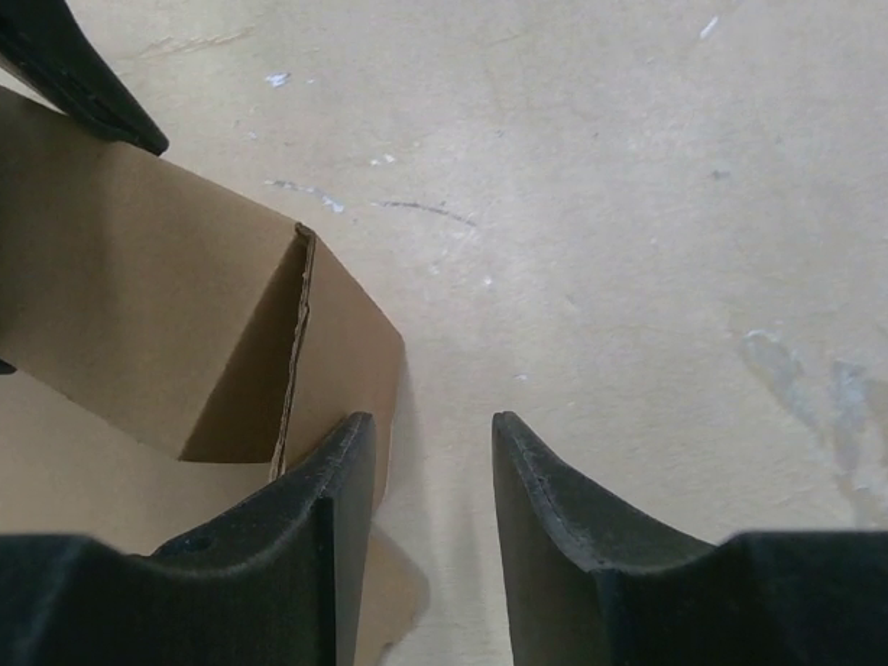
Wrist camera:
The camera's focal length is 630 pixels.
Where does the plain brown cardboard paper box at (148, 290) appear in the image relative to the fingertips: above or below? above
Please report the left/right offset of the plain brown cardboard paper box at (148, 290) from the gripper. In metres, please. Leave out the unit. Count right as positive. -0.054
